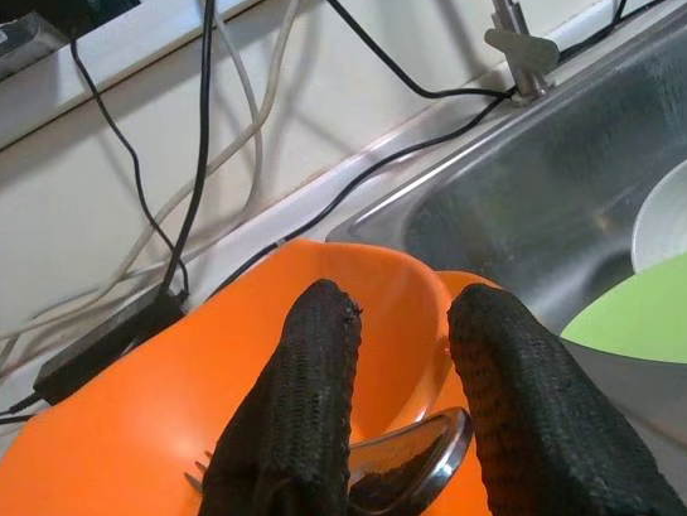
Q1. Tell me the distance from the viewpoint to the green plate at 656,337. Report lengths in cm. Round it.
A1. It's roughly 35cm from the lens.

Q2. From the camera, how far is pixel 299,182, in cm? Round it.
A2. 53cm, roughly.

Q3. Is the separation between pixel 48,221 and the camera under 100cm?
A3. Yes.

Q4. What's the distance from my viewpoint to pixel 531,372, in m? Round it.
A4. Depth: 0.07m.

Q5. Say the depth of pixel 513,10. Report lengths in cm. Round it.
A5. Roughly 48cm from the viewpoint.

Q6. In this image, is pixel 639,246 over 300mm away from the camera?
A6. Yes.

